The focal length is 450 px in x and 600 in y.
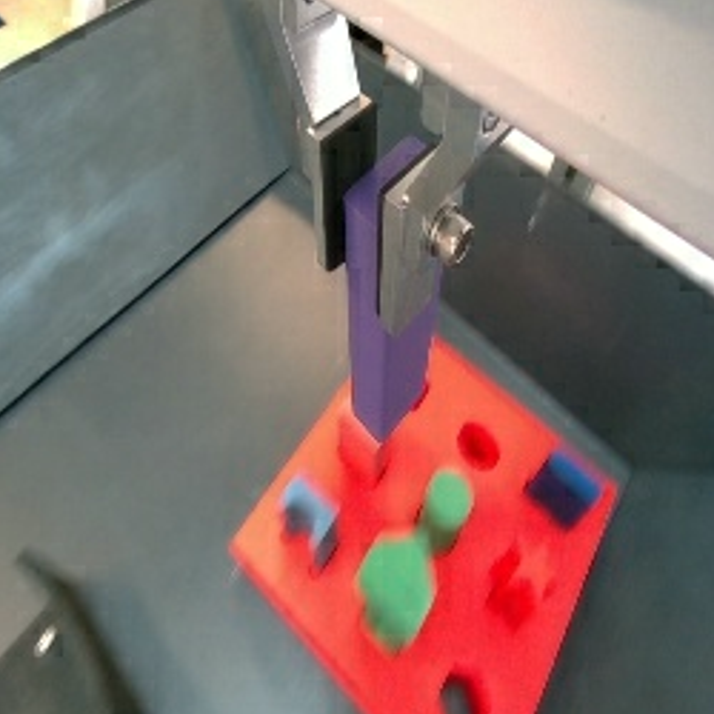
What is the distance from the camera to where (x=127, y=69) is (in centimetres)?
46.7

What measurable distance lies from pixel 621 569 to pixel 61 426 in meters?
0.536

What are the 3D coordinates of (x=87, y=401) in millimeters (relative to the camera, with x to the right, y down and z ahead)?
(-281, 35, 456)

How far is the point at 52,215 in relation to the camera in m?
0.448

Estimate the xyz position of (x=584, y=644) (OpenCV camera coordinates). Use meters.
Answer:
(0.184, 0.174, 0.358)

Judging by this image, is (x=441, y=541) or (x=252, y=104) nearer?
(x=441, y=541)

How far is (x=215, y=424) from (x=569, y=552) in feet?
1.092

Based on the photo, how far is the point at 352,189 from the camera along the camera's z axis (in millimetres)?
146

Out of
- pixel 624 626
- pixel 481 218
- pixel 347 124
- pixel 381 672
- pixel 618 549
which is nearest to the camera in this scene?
pixel 347 124

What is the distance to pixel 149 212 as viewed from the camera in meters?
0.505

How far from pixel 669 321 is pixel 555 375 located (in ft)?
0.363

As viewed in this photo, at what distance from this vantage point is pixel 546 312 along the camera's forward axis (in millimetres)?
440

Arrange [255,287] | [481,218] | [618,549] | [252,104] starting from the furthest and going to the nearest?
[252,104] → [255,287] → [481,218] → [618,549]

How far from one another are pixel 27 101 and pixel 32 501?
0.939 feet

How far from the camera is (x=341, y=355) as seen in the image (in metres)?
0.486

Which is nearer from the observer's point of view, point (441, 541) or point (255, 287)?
point (441, 541)

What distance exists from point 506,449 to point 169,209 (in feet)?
1.378

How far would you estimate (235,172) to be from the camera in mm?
564

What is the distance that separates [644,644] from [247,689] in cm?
30.3

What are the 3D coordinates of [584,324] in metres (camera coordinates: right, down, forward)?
(0.213, -0.023, 0.419)

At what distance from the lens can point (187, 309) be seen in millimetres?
508

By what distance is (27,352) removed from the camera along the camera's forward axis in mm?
454

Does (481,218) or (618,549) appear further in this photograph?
(481,218)
